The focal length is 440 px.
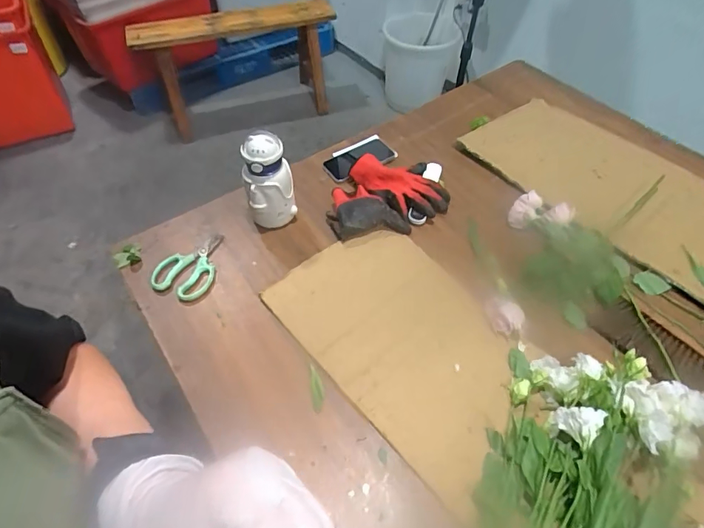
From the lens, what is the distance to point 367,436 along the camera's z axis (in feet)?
2.018

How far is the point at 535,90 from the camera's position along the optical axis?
1044 mm

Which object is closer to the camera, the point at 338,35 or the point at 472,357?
the point at 472,357

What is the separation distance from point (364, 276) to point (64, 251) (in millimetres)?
1403

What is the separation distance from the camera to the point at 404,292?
748 mm

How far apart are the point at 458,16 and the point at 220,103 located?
1237 millimetres

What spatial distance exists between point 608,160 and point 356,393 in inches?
27.80

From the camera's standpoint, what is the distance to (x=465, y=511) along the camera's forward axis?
0.552 m

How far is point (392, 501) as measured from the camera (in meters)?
0.570

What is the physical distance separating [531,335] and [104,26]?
1904 mm

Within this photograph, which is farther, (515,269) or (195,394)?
(515,269)

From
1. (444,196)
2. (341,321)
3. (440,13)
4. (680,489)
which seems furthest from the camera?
(440,13)

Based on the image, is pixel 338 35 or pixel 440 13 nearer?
pixel 440 13

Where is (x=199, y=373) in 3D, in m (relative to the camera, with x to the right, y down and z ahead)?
(-0.232, 0.167, 0.669)

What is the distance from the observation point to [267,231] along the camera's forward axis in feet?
2.819

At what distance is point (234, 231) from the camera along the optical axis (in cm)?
85.4

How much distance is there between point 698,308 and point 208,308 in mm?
810

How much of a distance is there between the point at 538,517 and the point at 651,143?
0.780m

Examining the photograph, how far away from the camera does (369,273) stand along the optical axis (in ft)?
2.549

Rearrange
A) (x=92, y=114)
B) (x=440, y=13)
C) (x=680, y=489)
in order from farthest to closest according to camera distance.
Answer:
(x=92, y=114)
(x=440, y=13)
(x=680, y=489)

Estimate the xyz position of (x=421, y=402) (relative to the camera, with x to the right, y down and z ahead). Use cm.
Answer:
(10.0, 19.9, 63.3)

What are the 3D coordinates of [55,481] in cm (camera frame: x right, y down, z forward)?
(-16.2, 11.9, 24.1)

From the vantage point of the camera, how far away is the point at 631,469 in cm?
58.2
